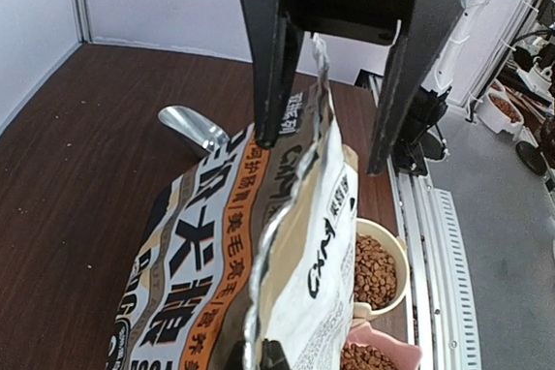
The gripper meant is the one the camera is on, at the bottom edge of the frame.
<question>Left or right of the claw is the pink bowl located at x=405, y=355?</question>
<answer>right</answer>
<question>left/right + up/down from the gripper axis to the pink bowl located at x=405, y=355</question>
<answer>16.2 cm right, then 20.0 cm down</answer>
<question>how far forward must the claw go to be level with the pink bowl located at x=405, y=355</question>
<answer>approx. 13.3 cm</answer>
